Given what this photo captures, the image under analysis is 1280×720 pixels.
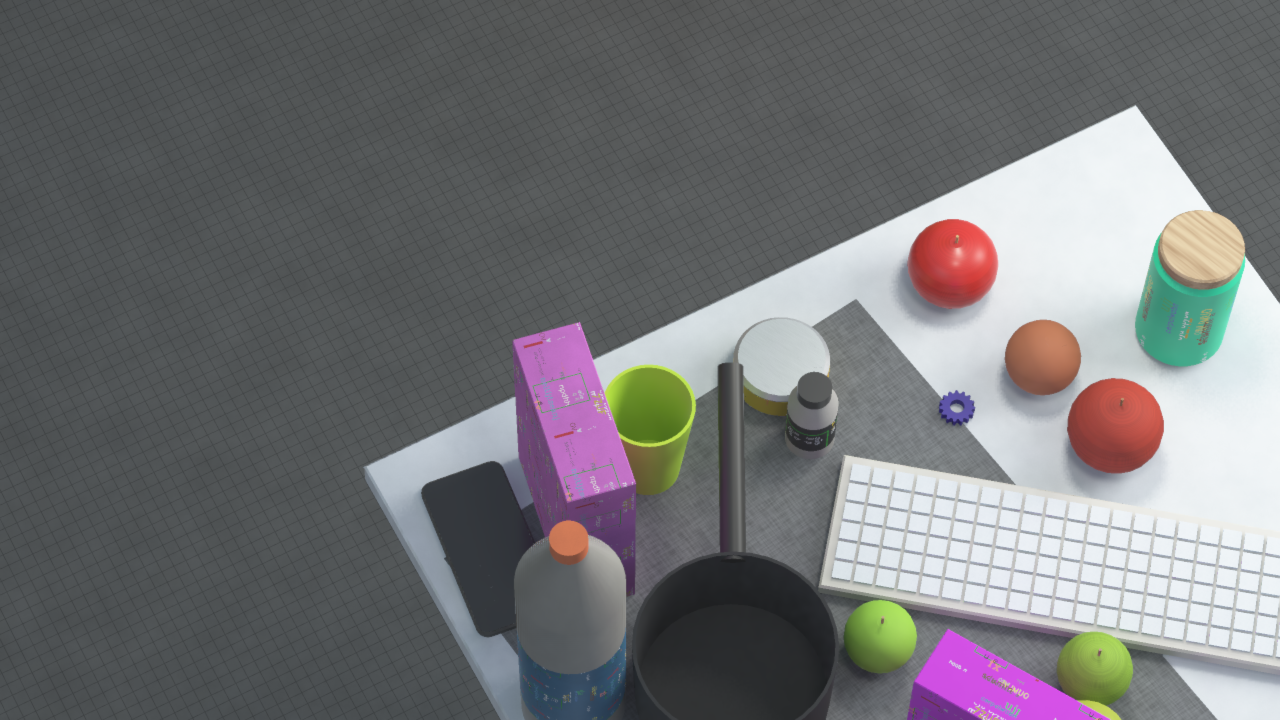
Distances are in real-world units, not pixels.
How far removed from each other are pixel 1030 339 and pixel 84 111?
1580mm

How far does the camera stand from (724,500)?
295.2cm

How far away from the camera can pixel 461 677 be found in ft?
12.78

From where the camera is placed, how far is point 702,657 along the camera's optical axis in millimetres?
2988

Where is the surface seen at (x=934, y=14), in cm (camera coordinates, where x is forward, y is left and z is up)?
(432.9, -36.1, 42.4)

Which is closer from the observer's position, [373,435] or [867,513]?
[867,513]

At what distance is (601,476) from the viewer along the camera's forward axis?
284.1 centimetres

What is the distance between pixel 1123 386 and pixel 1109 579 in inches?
6.60

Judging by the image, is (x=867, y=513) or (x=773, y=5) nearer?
(x=867, y=513)

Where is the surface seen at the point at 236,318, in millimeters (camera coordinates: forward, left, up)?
(4115, 470, 48)

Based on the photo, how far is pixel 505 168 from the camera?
421.8 cm

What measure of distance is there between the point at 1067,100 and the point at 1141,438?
1.30 m

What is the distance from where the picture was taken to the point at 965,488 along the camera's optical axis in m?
3.05

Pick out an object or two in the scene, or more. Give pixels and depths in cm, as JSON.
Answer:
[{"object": "gear", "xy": [957, 415], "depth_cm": 309.8}, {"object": "bottle", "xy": [571, 627], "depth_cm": 274.4}]

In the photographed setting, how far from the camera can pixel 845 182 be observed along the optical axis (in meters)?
4.21

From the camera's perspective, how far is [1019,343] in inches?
121.14

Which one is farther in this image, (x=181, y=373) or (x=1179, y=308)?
(x=181, y=373)

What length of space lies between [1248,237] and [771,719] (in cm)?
143.1
